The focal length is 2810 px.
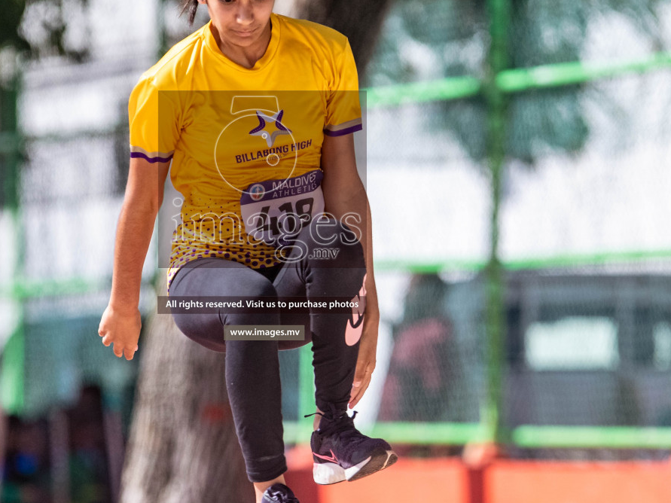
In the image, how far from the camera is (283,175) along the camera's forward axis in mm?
5947

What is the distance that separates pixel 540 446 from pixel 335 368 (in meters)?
9.04

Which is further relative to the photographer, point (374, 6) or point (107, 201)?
point (107, 201)

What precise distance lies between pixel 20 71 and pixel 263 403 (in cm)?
1383

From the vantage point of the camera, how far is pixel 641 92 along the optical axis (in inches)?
571

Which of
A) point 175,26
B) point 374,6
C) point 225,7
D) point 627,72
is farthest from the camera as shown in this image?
point 175,26

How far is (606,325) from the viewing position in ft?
47.6

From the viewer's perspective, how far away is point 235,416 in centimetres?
592

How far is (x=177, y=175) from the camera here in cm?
608

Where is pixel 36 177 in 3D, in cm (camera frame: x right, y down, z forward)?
(-210, -52, 1968)

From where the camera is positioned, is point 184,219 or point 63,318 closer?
point 184,219

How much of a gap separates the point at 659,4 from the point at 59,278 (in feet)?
20.2

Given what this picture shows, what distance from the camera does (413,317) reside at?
624 inches

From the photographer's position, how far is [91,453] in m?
17.4

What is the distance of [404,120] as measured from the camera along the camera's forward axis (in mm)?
16023

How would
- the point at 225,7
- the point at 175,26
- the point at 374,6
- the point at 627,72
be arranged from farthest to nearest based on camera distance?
1. the point at 175,26
2. the point at 627,72
3. the point at 374,6
4. the point at 225,7

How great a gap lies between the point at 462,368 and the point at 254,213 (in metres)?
9.57

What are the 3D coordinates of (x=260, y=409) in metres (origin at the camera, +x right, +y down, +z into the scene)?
(-0.15, 0.33, 5.82)

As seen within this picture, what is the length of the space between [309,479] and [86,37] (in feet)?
18.3

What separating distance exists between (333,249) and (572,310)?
914 cm

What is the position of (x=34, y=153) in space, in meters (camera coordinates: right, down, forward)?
(-2.11, -0.68, 19.63)

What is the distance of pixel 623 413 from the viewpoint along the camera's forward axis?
565 inches
